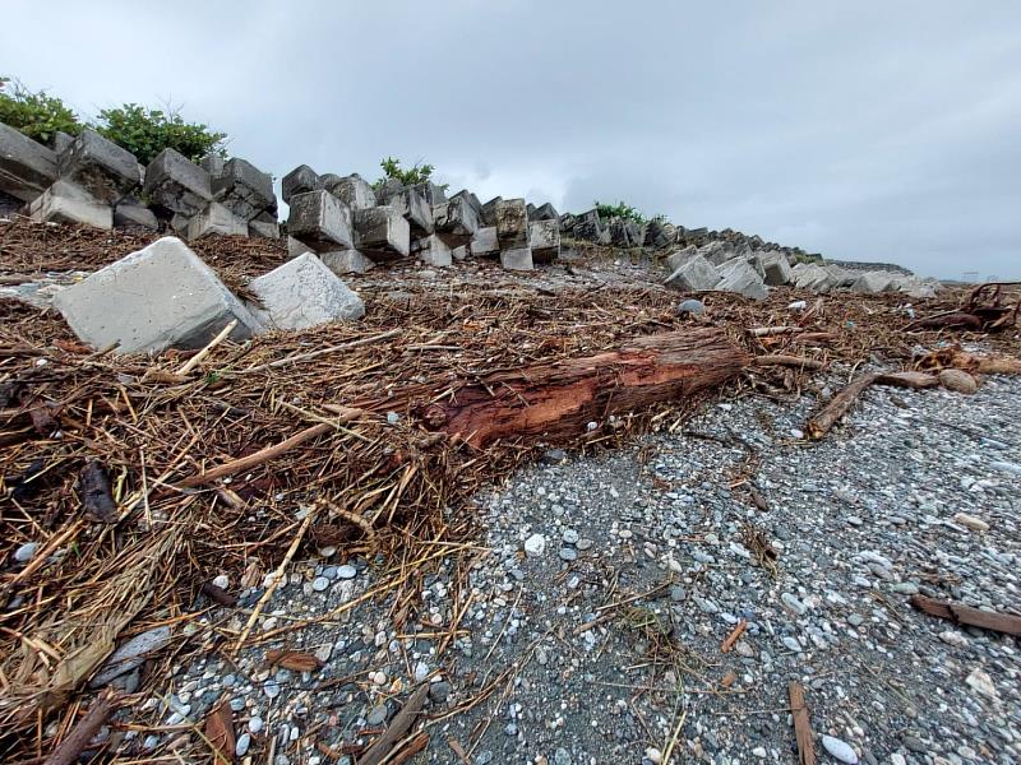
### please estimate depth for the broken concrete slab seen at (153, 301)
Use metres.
Around 2.92 m.

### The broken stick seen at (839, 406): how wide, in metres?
Around 0.11 m.

